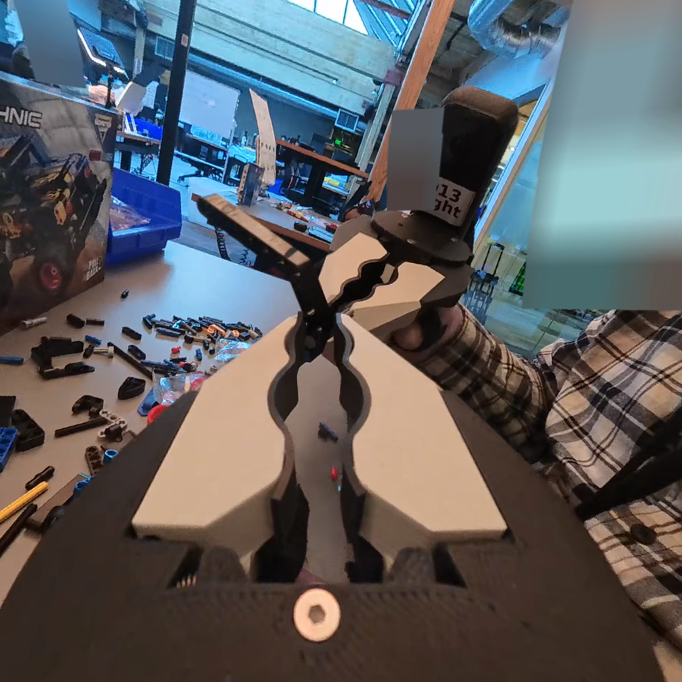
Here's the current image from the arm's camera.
Input: Can you see whether pixel (x=624, y=672) or pixel (x=28, y=477) is farther from the camera?
Output: pixel (x=28, y=477)
Input: How long would a straight line from pixel (x=67, y=282) to pixel (x=7, y=579) be? (Unit: cm) Just the number.
Output: 31.1
Input: Tell me the distance between pixel (x=109, y=72) and pixel (x=329, y=315). (Unit: cm) Just the number.
Output: 369.8
Input: Find the distance between pixel (x=235, y=453) and the camera. (Unit: cm) Just the number.
Output: 7.5
Input: Next: depth of pixel (x=109, y=72) minus depth of pixel (x=67, y=282). (Unit: cm) Just the number.
Output: 237.7
Input: What's the range from the camera to pixel (x=7, y=579)? (Unit: cm) Just the number.
Output: 15.8
